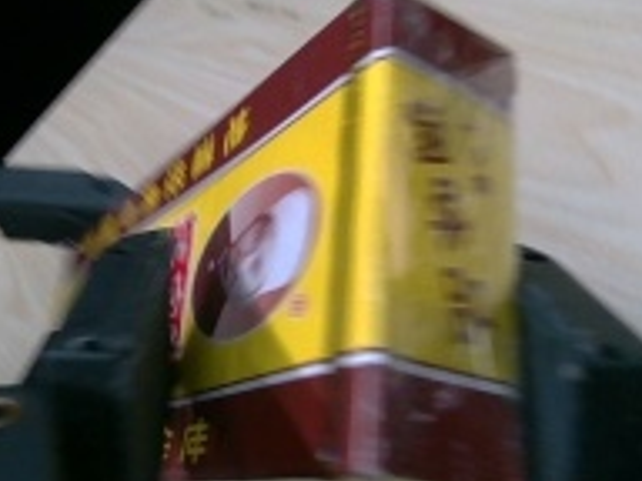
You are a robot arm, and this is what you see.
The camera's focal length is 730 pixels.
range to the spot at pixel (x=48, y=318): 321 mm
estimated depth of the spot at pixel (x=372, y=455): 69 mm
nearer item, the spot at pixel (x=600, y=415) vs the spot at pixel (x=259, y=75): The spot at pixel (x=600, y=415)
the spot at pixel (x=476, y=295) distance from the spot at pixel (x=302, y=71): 36 mm
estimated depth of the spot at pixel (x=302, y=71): 95 mm
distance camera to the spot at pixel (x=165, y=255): 99 mm
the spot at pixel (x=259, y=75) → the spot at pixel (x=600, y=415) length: 287 mm
